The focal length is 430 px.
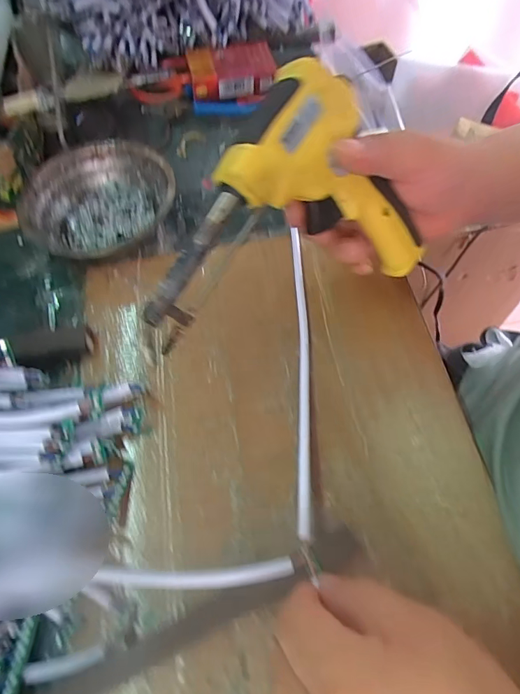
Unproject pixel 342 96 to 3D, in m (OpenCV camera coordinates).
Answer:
(0.046, -0.140, 0.242)

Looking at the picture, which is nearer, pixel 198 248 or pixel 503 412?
pixel 198 248

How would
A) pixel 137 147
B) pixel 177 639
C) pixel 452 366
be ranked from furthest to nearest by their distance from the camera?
pixel 452 366 → pixel 137 147 → pixel 177 639

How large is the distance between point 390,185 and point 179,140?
9.89 inches

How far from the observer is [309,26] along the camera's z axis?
49.2 cm

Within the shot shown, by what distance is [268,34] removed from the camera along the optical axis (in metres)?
0.489

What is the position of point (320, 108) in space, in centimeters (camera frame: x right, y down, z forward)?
(3.3, -13.0, 23.6)

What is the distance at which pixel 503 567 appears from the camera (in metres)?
0.247

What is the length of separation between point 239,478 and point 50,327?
0.198 m

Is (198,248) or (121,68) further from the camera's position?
(121,68)

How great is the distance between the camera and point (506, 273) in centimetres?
84.5

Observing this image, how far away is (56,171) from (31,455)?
25.8 centimetres

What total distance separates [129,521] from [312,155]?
24.1 cm

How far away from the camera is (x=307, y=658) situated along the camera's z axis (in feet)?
0.541

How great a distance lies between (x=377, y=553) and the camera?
252 millimetres

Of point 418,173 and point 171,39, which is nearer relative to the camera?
point 418,173

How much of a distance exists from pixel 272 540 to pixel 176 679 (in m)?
0.085

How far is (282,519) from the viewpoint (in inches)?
10.42

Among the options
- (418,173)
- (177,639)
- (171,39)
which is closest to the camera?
(177,639)

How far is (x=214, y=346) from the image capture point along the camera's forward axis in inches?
12.87

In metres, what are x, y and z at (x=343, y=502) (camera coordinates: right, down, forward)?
(0.052, 0.097, 0.268)

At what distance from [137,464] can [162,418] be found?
0.035 m

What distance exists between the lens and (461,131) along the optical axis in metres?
0.800
